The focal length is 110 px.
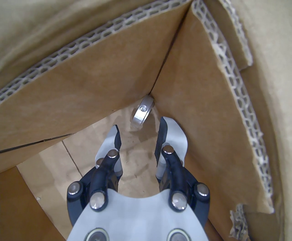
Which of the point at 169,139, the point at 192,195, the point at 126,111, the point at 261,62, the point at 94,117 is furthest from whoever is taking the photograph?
the point at 126,111

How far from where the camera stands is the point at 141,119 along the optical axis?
0.521 ft

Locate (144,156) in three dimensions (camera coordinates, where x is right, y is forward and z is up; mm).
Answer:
(2, 201, -68)

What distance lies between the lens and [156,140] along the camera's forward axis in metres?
0.198

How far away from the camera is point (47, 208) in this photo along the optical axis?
201 mm

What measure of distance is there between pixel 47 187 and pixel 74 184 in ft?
0.688

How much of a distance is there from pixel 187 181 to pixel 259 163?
0.044 metres

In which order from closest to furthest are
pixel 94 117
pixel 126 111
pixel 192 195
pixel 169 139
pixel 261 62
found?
pixel 261 62
pixel 192 195
pixel 169 139
pixel 94 117
pixel 126 111

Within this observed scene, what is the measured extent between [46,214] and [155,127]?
0.879ft

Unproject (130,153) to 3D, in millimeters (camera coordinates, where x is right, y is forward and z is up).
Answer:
(-24, 200, -61)

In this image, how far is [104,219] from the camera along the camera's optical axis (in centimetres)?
5.1

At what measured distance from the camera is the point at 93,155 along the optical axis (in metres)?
0.198

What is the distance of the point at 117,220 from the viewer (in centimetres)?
5.0

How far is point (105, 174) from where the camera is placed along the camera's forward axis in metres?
0.071

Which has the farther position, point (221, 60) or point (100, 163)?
point (100, 163)

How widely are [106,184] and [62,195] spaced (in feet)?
0.709

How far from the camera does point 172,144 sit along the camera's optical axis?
9.4cm

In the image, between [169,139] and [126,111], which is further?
[126,111]

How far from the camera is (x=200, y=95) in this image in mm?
60

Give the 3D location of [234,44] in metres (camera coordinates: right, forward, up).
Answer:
(0.032, 0.035, 0.026)

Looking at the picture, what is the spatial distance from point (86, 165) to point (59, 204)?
10.1cm

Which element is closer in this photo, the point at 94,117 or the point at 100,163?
the point at 100,163

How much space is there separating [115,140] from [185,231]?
7.6cm
